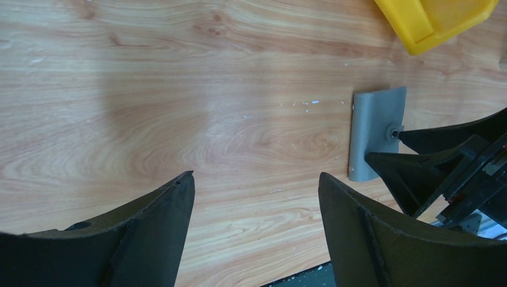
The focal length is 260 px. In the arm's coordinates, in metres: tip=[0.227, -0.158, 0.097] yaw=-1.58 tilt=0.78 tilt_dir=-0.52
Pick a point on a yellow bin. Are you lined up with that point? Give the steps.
Yellow bin: at (427, 21)
Spot straight below the gripper: (210, 144)
Gap right in the image ≈ 0.206 m
Gap up in the image ≈ 0.116 m
Image right, in the arm's axes = (cos(yaw), sin(yaw)) = (cos(-1.58), sin(-1.58)) = (-0.009, -1.000)
Image up, in the arm's axes = (-sin(yaw), cos(yaw)) = (1.000, -0.009)
Move = gap right × image right + gap up × image up = 0.206 × (-0.009, -1.000) + 0.116 × (1.000, -0.009) = (0.114, -0.207) m
Goal = tip + move = (0.227, -0.158) + (0.114, -0.207) = (0.341, -0.365) m
Length of the move = √(0.114² + (-0.207)²) = 0.236 m
Lined up (within 0.02 m)? 0.236 ≥ 0.02, so no
